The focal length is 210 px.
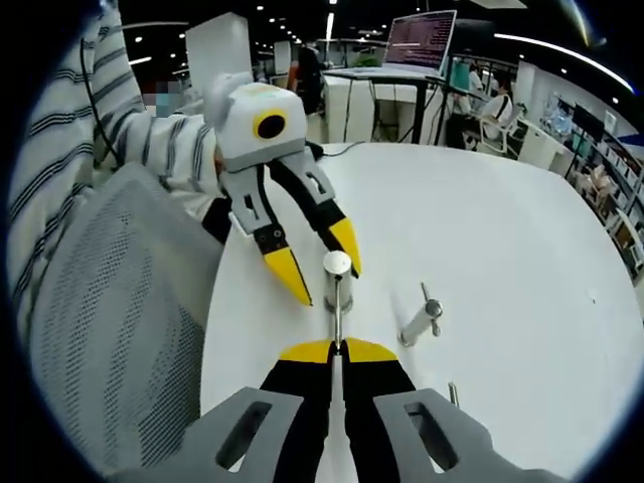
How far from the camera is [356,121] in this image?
1.738 meters

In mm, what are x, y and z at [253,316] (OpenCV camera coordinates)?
(-74, 67, 185)

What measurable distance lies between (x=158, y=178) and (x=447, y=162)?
520mm

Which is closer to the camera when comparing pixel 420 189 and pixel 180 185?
pixel 180 185

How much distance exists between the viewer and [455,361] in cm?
14.6

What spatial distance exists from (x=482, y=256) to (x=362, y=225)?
162 millimetres

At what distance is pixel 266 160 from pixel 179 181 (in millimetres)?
131

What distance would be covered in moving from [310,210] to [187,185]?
0.164m

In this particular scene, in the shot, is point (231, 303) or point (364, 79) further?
point (364, 79)

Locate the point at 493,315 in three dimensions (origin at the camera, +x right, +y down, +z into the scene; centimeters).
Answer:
(17.1, 7.4, 17.0)

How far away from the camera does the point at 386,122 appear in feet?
6.652

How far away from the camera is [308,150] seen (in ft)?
0.626

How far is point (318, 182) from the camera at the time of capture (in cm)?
18.7

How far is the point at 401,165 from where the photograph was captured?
14.44 inches

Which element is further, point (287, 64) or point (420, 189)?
point (287, 64)

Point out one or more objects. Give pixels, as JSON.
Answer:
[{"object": "held cotter pin", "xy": [337, 323]}]

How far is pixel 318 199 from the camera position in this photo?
0.179 m

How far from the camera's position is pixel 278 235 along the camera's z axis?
158mm
